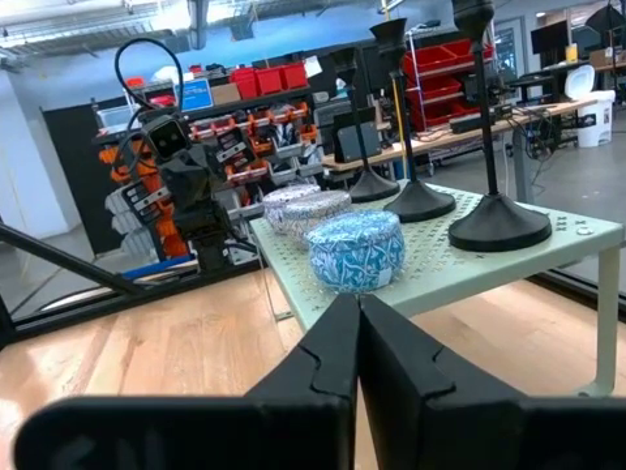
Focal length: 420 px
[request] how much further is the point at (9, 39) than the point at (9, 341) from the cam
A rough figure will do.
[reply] 363 cm
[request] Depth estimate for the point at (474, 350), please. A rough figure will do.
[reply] 40 cm
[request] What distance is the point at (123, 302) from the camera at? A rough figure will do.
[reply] 72 cm
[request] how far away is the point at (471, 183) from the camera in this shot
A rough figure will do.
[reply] 412 cm
